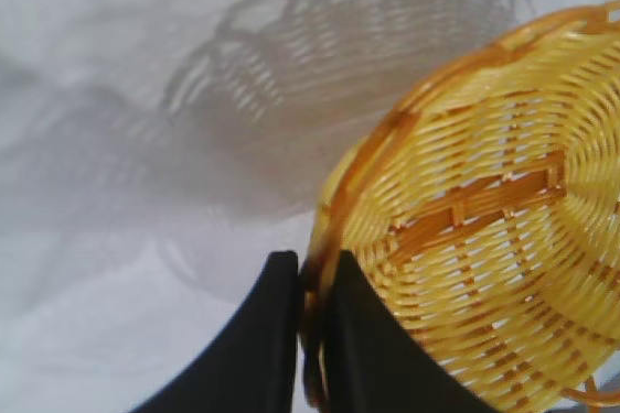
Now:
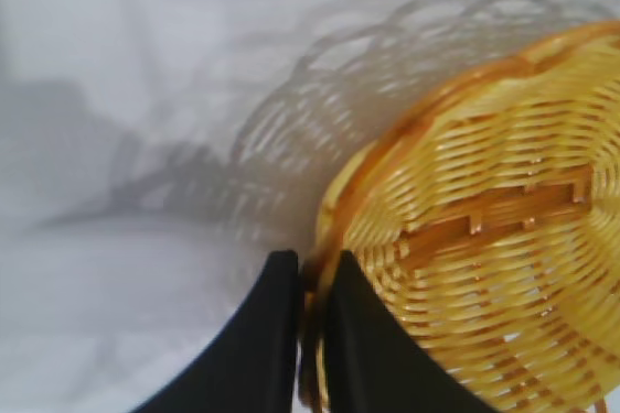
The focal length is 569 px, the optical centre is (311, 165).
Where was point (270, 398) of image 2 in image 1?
on the gripper
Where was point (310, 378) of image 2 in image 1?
on the gripper
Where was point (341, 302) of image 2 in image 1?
on the gripper
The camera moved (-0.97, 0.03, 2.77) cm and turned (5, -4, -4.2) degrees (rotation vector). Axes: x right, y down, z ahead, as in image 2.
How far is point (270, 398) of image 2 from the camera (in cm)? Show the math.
Match in image 1: it moves with the camera, so can't triangulate
Depth ≈ 7.1 cm
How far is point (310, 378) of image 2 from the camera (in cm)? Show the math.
Match in image 1: it moves with the camera, so can't triangulate
Depth ≈ 11.3 cm
